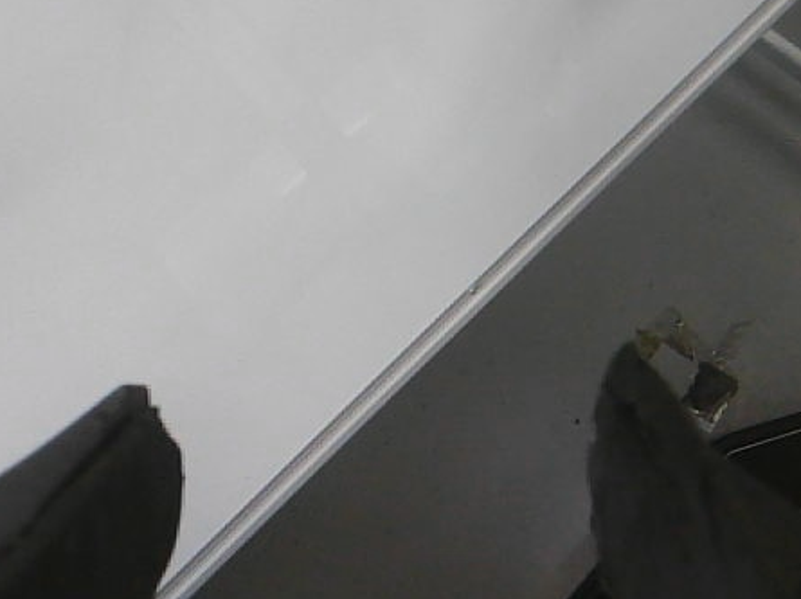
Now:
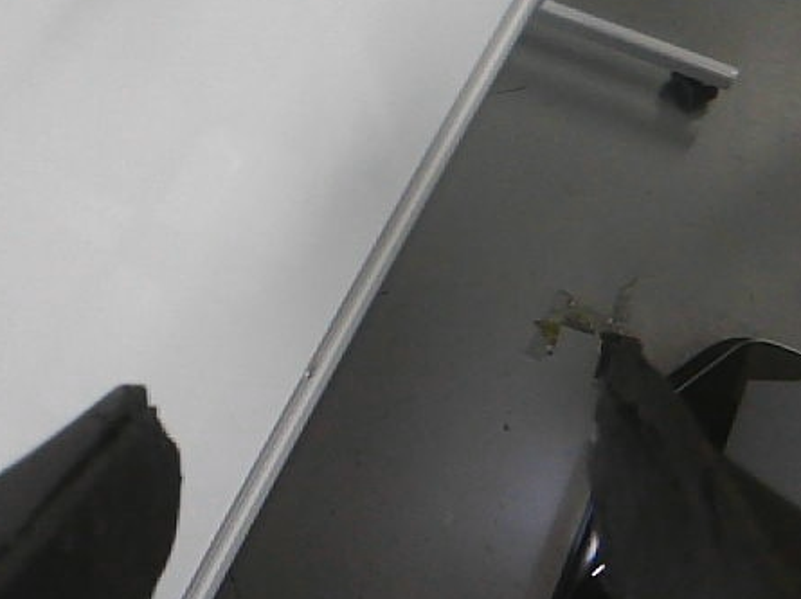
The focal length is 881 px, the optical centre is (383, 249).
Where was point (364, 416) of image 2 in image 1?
[442, 365]
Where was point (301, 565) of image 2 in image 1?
[342, 483]
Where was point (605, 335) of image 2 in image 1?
[703, 365]
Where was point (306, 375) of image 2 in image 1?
[468, 293]
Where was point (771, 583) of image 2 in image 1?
on the gripper
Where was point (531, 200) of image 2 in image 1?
[670, 211]
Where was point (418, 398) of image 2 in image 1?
[499, 365]
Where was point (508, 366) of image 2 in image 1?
[596, 363]
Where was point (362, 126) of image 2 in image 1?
[599, 71]
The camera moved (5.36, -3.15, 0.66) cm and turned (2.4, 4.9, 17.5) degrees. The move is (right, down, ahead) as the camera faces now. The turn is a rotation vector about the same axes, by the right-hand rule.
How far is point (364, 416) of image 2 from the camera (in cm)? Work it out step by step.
Match in image 1: (442, 365)
Lens distortion: small
With the camera's turn undone = (442, 365) rotated by (-2.4, -4.9, -17.5) degrees = (406, 390)
Disparity in x = 406 - 364 = 42 px
Pixels from centre = 406 - 383 = 23 px
Depth = (focal length × move right - pixels from centre × move ahead) / disparity = (881 × 5.36 - 23 × 0.66) / 42 = (4722.16 - 15.18) / 42 = 4706.98 / 42 = 112.1 cm
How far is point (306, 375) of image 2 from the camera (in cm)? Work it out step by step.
Match in image 1: (468, 293)
Lens distortion: small
With the camera's turn undone = (468, 293) rotated by (-2.4, -4.9, -17.5) degrees = (409, 313)
Disparity in x = 409 - 306 = 103 px
Pixels from centre = 409 - 383 = 26 px
Depth = (focal length × move right - pixels from centre × move ahead) / disparity = (881 × 5.36 - 26 × 0.66) / 103 = (4722.16 - 17.16) / 103 = 4705 / 103 = 45.7 cm
